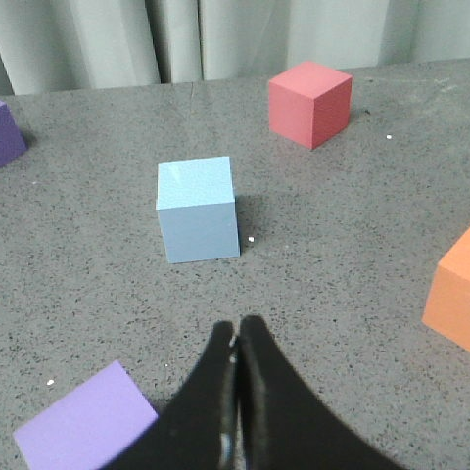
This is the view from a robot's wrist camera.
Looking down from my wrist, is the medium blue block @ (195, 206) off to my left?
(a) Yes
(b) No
(a) Yes
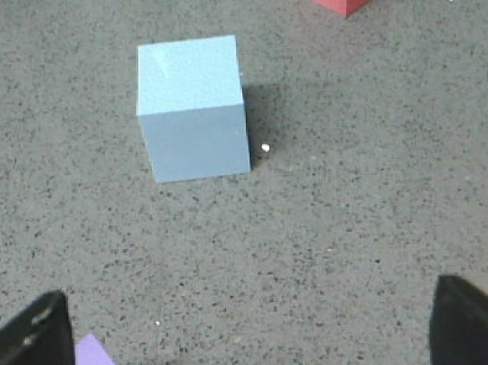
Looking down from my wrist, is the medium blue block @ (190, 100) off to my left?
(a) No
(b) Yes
(b) Yes
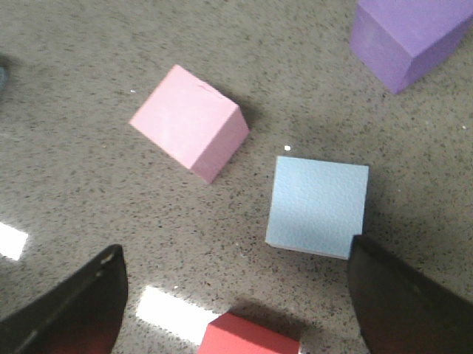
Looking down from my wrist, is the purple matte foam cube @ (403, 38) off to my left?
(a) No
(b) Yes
(a) No
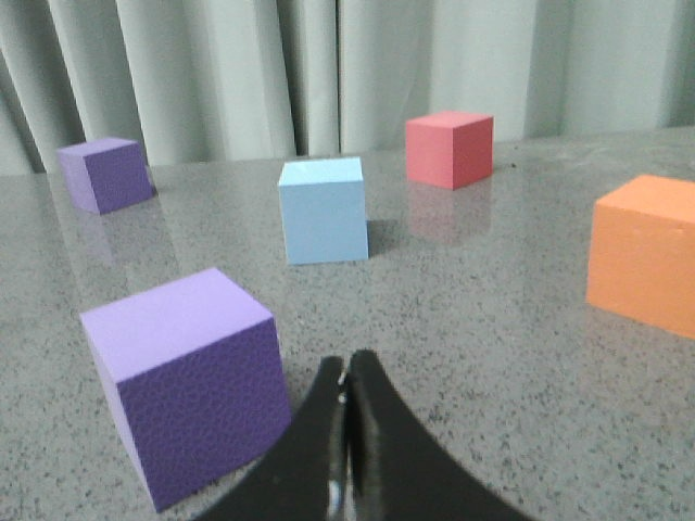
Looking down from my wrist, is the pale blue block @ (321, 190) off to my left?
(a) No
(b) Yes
(b) Yes
